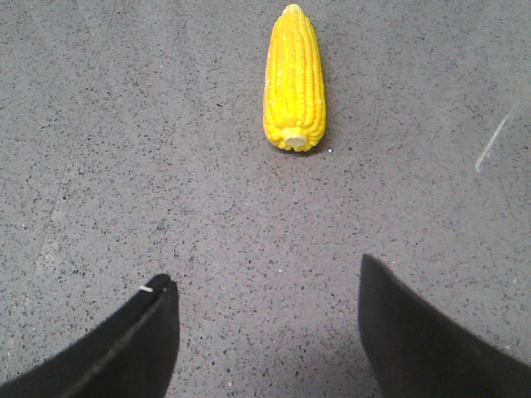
The approach depth from the fingertips to the corn is about 24.8 centimetres.
To grasp the corn, the jaws have to slide right.
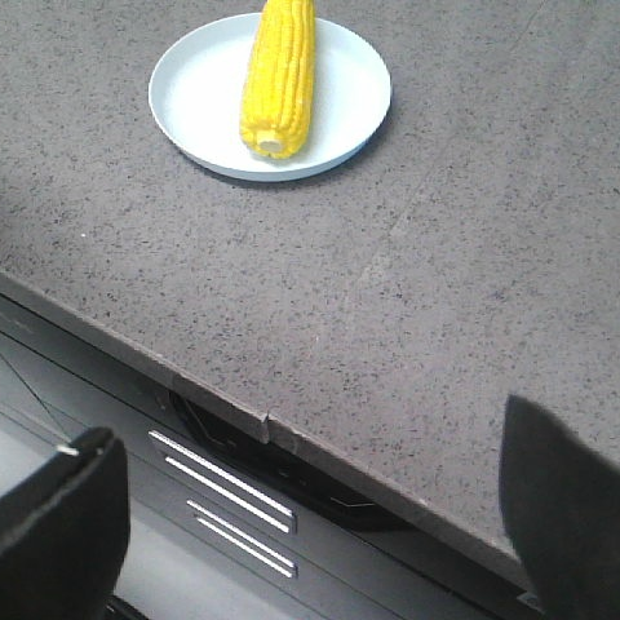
The approach depth from the fingertips to the plate at [199, 98] is about 42.5 centimetres.
To grasp the plate at [199, 98], the jaws have to slide left.
